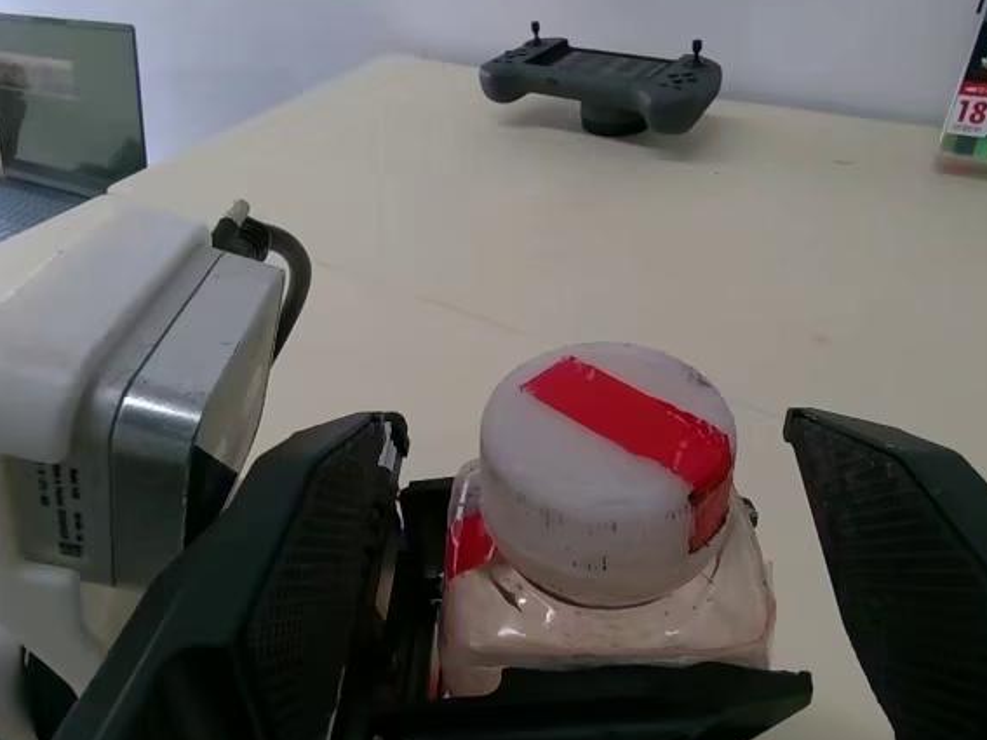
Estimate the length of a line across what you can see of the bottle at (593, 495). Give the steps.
Physical size ≈ 4.4 cm
Edge pixels: (579, 343), (609, 664)
Size in the image = √((609 − 579)² + (664 − 343)²) = 322 px
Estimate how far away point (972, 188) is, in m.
0.483
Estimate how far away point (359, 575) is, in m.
0.083
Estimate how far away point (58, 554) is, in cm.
9.2
